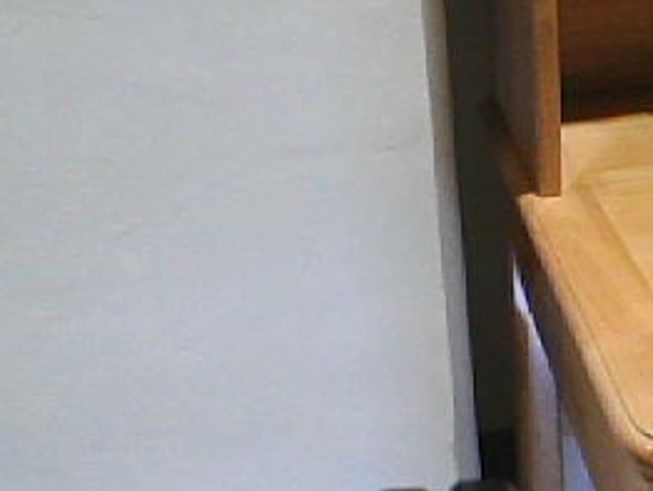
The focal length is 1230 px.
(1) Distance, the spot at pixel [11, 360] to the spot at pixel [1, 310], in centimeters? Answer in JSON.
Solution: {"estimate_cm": 3.6}
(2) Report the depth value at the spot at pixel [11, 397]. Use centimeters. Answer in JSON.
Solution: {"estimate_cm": 83.1}
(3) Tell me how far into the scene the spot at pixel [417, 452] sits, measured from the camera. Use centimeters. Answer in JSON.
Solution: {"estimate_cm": 85.1}
